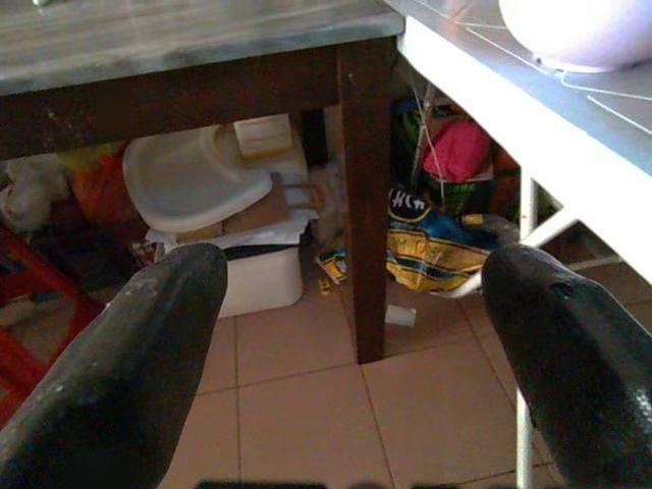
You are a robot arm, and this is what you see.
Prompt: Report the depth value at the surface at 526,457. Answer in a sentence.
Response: The surface at 526,457 has a depth from the camera of 657 millimeters.

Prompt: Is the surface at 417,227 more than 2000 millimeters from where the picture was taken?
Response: no

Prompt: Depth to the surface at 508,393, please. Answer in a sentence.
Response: Along the camera's viewing axis, the surface at 508,393 is 839 millimeters out.

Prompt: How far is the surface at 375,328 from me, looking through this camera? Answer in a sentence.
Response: The photo places the surface at 375,328 at a depth of 827 millimeters.

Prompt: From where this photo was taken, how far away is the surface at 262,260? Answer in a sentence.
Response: The surface at 262,260 is at a depth of 889 millimeters.

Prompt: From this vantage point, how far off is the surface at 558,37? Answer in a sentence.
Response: The distance between the lens and the surface at 558,37 is 250 millimeters.

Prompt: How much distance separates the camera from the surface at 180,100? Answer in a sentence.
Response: The depth of the surface at 180,100 is 445 millimeters.

